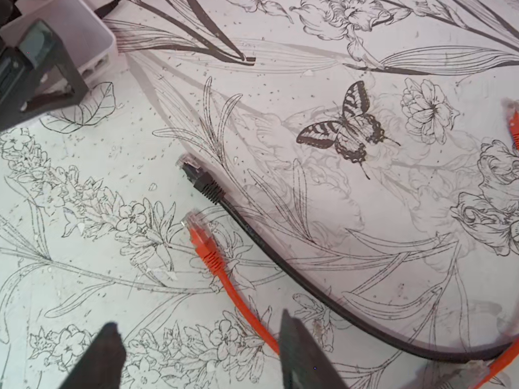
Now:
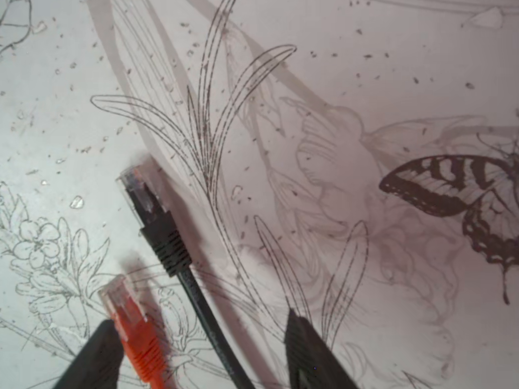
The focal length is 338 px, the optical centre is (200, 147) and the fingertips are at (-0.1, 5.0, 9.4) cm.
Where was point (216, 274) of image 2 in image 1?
[238, 204]
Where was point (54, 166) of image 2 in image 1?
[136, 170]
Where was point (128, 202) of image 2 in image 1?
[183, 175]
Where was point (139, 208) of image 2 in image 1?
[192, 170]
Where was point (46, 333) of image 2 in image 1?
[144, 277]
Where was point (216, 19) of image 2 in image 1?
[205, 89]
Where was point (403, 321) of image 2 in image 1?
[332, 201]
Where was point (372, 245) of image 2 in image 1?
[304, 168]
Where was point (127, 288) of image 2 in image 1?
[194, 222]
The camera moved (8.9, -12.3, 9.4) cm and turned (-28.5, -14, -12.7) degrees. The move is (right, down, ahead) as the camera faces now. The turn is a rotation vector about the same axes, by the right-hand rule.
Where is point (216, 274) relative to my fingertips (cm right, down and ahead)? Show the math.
In image 1: (238, 204)
Lens distortion: small
With the camera's turn undone = (238, 204) rotated by (28.5, 14, 12.7) degrees = (335, 48)
Shift in y = 48 − 274 = -226 px
Pixels from centre = 48 − 147 = -99 px
Depth = (focal length × move down − pixels from centre × move ahead) / shift = (338 × (-12.3) − (-99) × 9.4) / (-226) = (-4157.4 − (-930.6)) / (-226) = -3226.8 / (-226) = 14.3 cm
Right of the camera ≈ 0.7 cm
Down from the camera ≈ 5.0 cm
From the fingertips = (right, down, depth) − fingertips = (0.7, 5.0, 14.3) − (-0.1, 5.0, 9.4) = (0.8, 0.0, 4.9) cm
Between the fingers? no
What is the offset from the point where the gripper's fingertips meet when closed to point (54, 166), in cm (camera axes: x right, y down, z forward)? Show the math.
In image 1: (136, 170)
Lens distortion: small
With the camera's turn undone = (136, 170) rotated by (28.5, 14, 12.7) degrees = (235, -13)
Shift in x = 235 − 54 = 181 px
Pixels from centre = 235 − 200 = 35 px
Depth = (focal length × move right − pixels from centre × move ahead) / shift = (338 × 8.9 − 35 × 9.4) / 181 = (3008.2 − 329) / 181 = 2679.2 / 181 = 14.8 cm
Right of the camera = (x − centre x) × depth / focal length = (54 − 200) × 14.8 / 338 = -6.4 cm
Down from the camera = (y − centre y) × depth / focal length = (166 − 147) × 14.8 / 338 = 0.8 cm
From the fingertips = (right, down, depth) − fingertips = (-6.4, 0.8, 14.8) − (-0.1, 5.0, 9.4) = (-6.3, -4.2, 5.4) cm
Between the fingers? no
